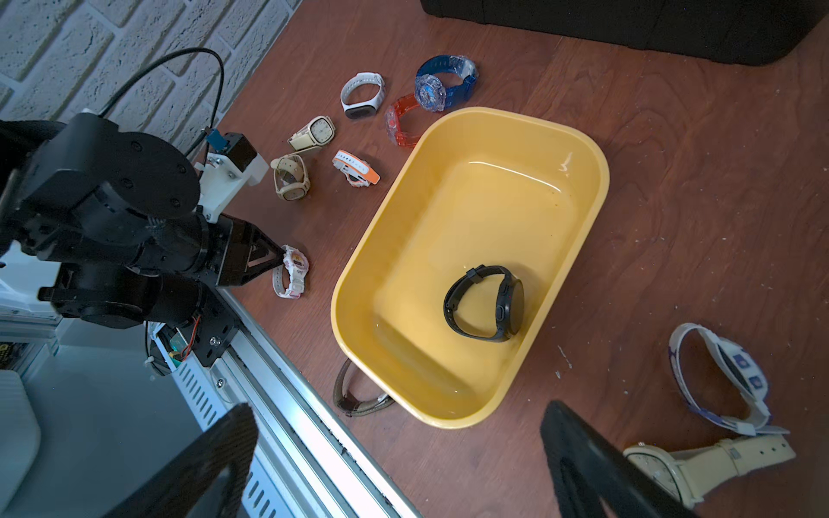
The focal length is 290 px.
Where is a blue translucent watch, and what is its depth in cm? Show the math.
Location: (435, 98)
Edge pixels: (415, 83), (475, 83)
Apparent size = 475 - 415 = 60 px
Physical size ≈ 7.0 cm
Depth = focal length · physical size / apparent size = 290 · 7.0 / 60 = 33.8 cm
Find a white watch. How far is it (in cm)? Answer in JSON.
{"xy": [315, 135], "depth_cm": 41.8}
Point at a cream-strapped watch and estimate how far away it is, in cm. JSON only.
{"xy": [295, 260], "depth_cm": 35.6}
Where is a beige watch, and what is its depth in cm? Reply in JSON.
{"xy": [689, 472], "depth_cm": 17.8}
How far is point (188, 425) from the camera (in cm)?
36.2
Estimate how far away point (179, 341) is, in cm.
40.1
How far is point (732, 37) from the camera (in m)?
0.247
